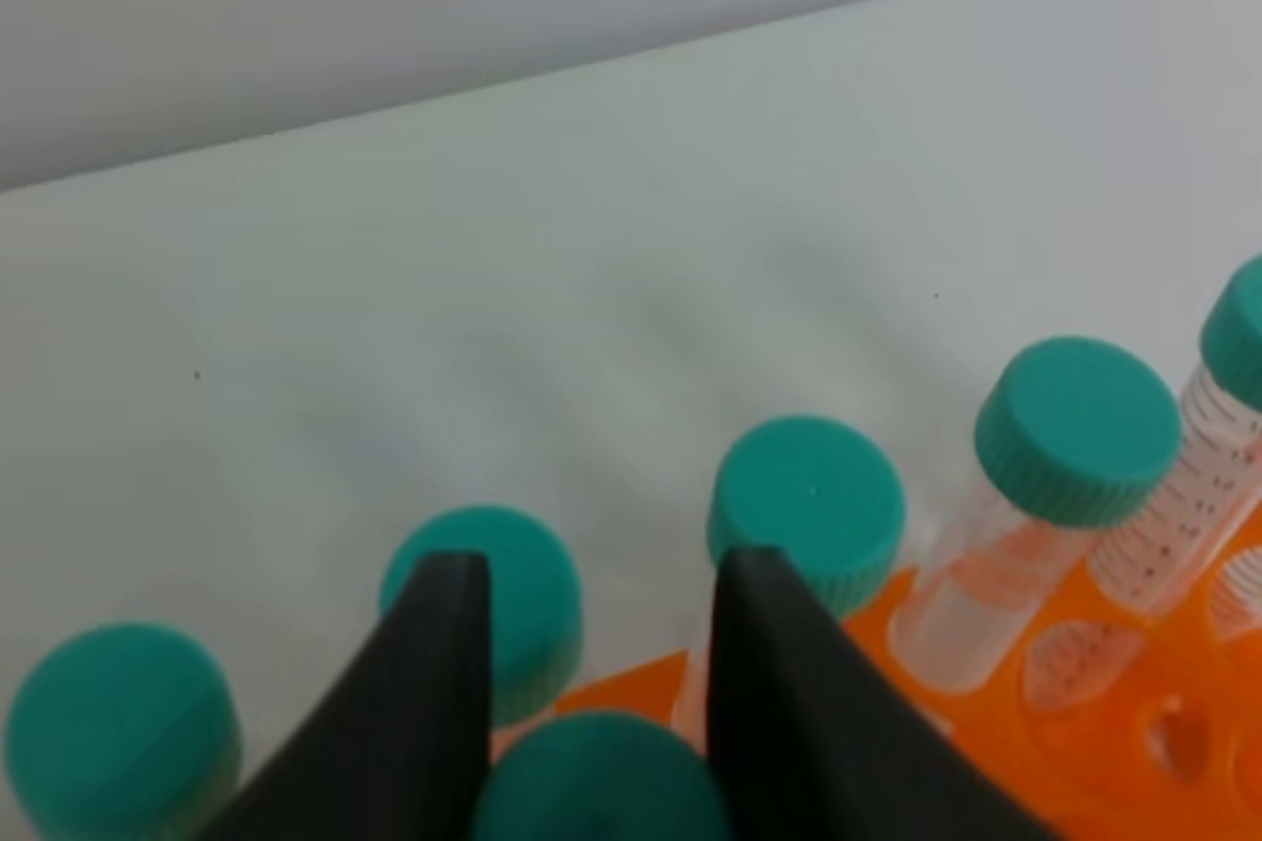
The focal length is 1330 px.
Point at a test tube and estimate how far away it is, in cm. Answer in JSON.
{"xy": [601, 782], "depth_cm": 10.0}
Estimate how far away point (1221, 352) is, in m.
0.17
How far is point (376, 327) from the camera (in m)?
0.30
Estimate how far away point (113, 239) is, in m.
0.31
